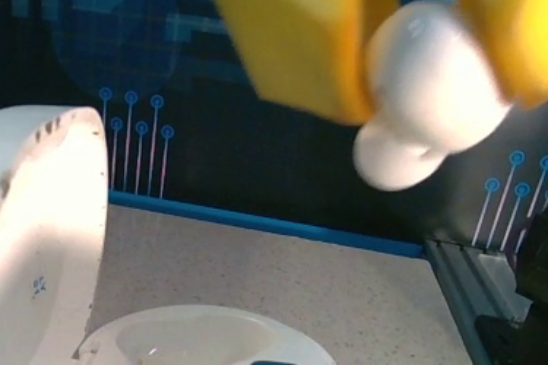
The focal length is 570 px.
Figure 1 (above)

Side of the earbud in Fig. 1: right.
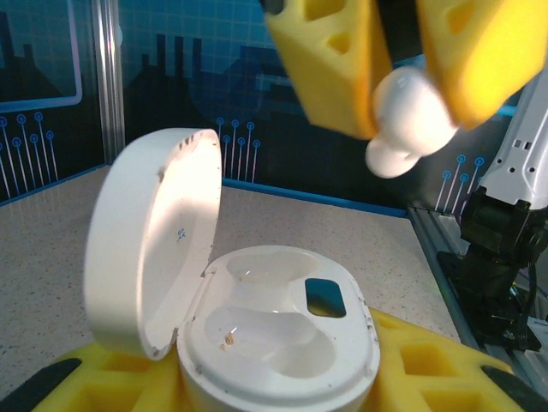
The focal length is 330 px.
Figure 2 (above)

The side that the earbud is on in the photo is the right.
